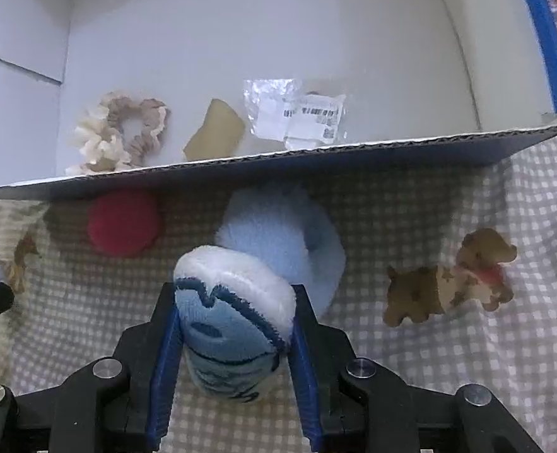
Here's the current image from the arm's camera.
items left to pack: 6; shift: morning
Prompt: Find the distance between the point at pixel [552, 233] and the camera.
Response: Close to 16.3cm.

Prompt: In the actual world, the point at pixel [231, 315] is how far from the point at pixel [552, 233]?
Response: It's about 16.7cm.

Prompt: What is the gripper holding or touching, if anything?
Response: It has a soft blue and white fabric item between its dark fingers.

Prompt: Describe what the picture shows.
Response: A dark two-fingered gripper has a fuzzy blue and white item between its fingers over a checked cloth with brown dog designs, with another light blue soft item and a round red item nearby and an open box holding a scrunchie and a clear packet behind them.

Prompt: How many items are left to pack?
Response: 6 items

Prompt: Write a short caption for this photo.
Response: A gripper reaches for a soft blue and white item beside an open box on a checked cloth.

